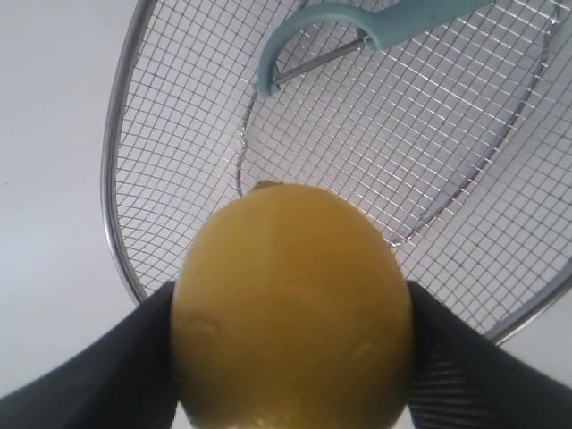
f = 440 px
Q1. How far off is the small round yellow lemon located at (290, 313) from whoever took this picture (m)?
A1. 0.083 m

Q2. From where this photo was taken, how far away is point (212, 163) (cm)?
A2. 26.3 cm

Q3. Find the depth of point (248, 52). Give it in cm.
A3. 24.2 cm

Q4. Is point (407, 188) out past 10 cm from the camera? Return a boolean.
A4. True

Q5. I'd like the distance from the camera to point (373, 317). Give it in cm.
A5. 8.7 cm

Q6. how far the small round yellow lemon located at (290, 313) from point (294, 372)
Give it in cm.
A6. 1.0 cm

